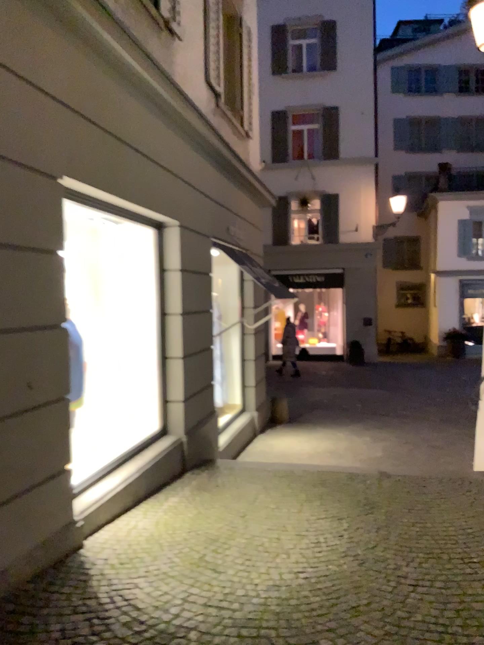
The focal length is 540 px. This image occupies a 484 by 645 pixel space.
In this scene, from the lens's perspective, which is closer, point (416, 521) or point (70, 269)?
point (416, 521)

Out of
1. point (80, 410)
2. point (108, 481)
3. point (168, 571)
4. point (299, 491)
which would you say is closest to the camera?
point (168, 571)

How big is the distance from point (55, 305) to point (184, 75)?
9.11 ft

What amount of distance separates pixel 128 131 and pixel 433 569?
3322mm

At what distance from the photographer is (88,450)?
464 centimetres

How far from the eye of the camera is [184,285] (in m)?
5.00

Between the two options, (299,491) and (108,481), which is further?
(299,491)

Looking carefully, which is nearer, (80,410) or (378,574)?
(378,574)

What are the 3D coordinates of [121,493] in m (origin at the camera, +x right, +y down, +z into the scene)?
(-0.81, 1.21, 3.66)

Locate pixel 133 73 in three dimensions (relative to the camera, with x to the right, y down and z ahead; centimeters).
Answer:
(-73, -166, 370)

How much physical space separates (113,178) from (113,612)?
8.27 feet

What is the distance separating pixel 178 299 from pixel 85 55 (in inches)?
89.3

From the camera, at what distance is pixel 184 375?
493 centimetres

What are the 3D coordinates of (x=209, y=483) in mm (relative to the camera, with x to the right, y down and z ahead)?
(-256, 1358, 4367)

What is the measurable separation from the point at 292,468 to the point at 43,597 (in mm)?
2706

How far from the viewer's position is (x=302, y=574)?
2.78 metres

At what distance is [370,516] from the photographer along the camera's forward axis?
11.9 feet

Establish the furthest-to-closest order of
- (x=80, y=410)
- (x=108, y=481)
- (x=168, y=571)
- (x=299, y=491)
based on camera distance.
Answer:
(x=80, y=410) > (x=299, y=491) > (x=108, y=481) > (x=168, y=571)

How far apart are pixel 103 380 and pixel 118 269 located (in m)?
1.02

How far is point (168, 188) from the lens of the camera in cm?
457

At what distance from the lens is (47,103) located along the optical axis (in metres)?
2.83

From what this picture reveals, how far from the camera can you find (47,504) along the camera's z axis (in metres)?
2.82

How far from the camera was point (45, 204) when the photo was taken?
2.82 meters
